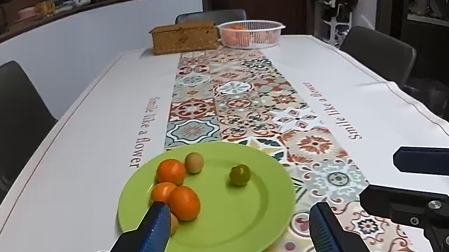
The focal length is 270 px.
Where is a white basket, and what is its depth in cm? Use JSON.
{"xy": [254, 34], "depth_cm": 95.4}
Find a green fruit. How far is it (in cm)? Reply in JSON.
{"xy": [239, 176], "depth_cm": 35.2}
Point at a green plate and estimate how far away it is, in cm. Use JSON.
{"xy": [239, 222], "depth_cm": 30.8}
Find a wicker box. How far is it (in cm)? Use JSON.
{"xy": [199, 36], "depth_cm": 99.5}
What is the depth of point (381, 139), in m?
0.451
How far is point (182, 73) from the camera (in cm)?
79.6
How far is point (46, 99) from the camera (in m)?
1.154
